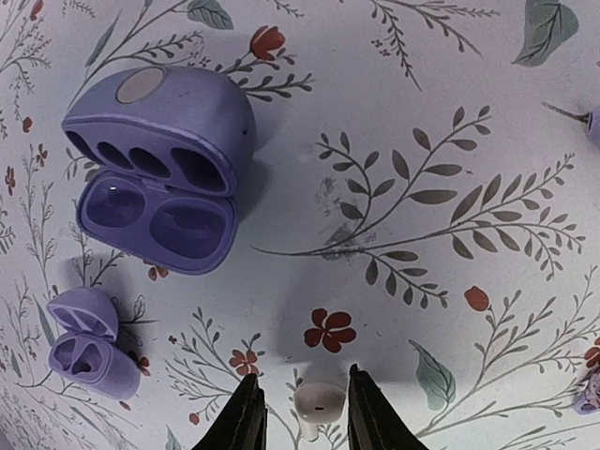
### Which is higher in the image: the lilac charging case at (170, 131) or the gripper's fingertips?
The lilac charging case at (170, 131) is higher in the image.

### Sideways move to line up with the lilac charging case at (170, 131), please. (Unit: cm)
To line the gripper up with the lilac charging case at (170, 131), it needs to move 3.0 cm to the left.

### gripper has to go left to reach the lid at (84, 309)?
yes

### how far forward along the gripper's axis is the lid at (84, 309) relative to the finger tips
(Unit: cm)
The axial distance from the jaws to the lid at (84, 309) is 1.4 cm.

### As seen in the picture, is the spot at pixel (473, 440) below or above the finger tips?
In the picture, the spot at pixel (473, 440) is below the finger tips.

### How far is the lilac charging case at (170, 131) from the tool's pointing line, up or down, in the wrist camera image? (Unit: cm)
From the hand camera's perspective, the lilac charging case at (170, 131) is offset from the gripper centerline by 7.8 cm up.

